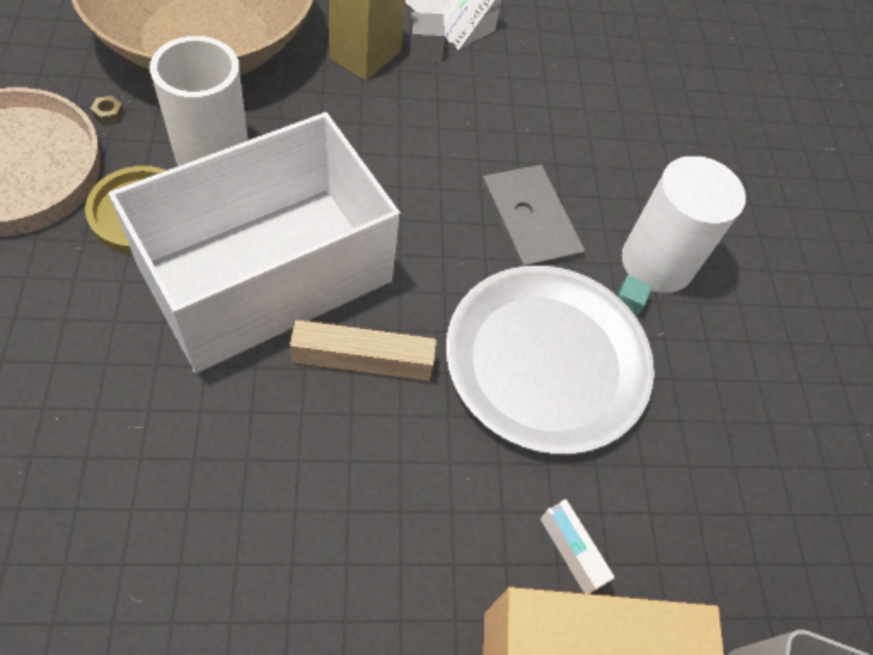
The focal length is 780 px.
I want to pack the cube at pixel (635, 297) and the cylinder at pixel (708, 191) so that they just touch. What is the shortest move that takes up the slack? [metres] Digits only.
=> 0.009
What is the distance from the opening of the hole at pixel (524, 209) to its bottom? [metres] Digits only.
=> 0.005
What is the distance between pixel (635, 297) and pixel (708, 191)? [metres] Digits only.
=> 0.085
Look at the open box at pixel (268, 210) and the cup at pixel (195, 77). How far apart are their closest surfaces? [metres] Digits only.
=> 0.041
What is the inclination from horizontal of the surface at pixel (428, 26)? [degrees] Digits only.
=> 2
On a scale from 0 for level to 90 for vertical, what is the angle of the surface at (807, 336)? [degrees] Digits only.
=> 0
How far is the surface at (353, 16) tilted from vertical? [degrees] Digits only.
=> 0
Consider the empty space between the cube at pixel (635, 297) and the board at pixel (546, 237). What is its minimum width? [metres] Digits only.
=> 0.036
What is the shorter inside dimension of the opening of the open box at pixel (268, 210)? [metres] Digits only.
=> 0.089
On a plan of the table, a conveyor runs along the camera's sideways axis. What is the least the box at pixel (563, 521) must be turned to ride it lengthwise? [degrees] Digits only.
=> 61
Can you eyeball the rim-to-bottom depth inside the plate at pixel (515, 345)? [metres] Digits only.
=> 0.012
